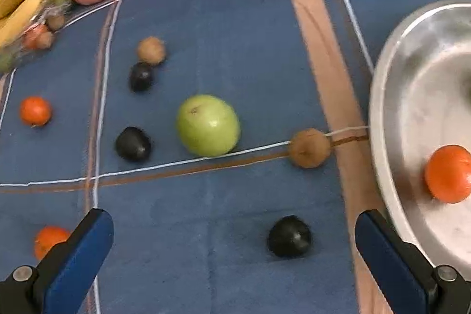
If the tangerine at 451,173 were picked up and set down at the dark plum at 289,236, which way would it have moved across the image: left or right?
left
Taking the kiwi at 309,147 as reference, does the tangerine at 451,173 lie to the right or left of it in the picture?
right
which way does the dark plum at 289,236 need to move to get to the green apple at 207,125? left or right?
left
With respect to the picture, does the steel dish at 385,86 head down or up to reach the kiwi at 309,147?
down
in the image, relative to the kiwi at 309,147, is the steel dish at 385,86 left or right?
right
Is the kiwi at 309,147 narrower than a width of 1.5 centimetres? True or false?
False
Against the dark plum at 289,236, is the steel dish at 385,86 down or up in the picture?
up
